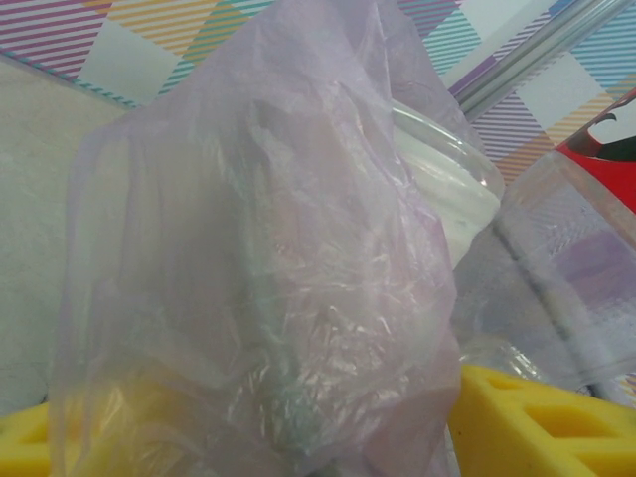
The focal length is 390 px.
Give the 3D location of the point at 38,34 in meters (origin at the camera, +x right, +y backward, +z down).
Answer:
(-0.288, -0.406, -0.216)

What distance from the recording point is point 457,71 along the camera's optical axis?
0.63 m

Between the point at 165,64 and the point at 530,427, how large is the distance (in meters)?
0.53

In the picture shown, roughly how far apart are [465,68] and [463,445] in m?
0.67

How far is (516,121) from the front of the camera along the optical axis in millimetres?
629

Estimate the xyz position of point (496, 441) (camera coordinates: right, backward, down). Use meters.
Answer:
(0.033, -0.069, 0.036)

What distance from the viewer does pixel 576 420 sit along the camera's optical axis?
0.07 metres

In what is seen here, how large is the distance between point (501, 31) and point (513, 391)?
2.157 feet

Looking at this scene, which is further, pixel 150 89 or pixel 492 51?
pixel 492 51

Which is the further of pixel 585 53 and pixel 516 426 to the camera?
pixel 585 53

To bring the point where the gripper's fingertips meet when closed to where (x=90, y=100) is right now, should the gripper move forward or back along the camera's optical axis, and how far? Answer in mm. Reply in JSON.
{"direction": "forward", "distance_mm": 349}

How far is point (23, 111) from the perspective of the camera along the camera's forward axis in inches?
14.70

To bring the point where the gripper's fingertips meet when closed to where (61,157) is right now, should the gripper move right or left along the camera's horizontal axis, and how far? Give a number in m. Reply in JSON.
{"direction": "left", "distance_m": 0.246}

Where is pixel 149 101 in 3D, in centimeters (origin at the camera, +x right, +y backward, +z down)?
(-21.4, -50.9, -18.1)

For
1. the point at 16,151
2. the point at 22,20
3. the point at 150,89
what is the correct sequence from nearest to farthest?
the point at 16,151, the point at 22,20, the point at 150,89

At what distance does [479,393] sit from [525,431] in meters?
0.01

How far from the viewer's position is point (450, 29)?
1.804 feet

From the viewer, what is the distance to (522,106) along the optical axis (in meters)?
0.63

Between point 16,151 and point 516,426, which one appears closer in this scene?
point 516,426

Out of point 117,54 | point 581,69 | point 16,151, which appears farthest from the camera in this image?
point 581,69

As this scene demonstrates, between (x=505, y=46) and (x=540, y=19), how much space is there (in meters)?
0.06

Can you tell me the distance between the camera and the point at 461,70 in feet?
2.05

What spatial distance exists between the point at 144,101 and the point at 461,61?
0.48m

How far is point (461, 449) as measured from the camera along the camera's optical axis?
0.09 m

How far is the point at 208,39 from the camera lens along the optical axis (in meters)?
0.46

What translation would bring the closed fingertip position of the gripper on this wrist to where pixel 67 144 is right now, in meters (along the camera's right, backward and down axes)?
(-0.248, -0.296, -0.131)

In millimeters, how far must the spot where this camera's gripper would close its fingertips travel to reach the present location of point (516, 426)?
44
